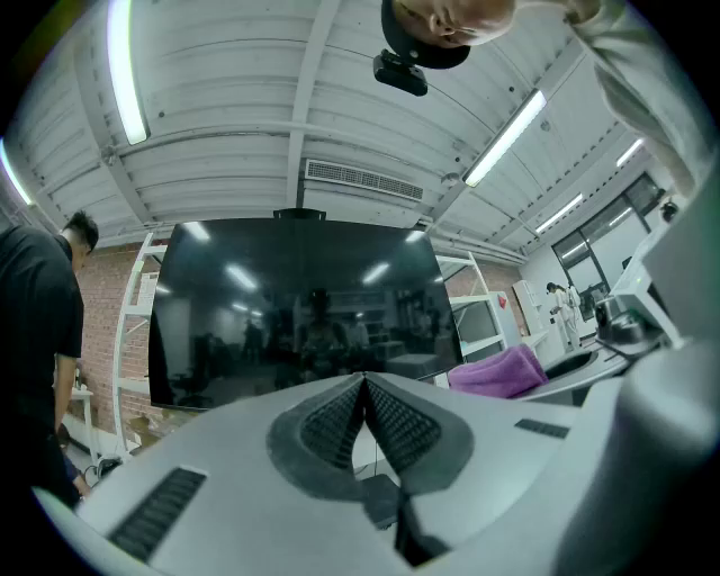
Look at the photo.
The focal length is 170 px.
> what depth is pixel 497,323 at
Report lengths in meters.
1.385m
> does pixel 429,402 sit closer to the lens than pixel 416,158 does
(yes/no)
yes
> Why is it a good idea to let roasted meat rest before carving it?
Resting helps the meat hold on to its juices when it is cut.
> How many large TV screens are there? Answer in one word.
One
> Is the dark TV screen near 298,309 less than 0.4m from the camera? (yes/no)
no
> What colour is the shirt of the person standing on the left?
The person on the left is wearing a black shirt.
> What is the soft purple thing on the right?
A folded cloth or towel
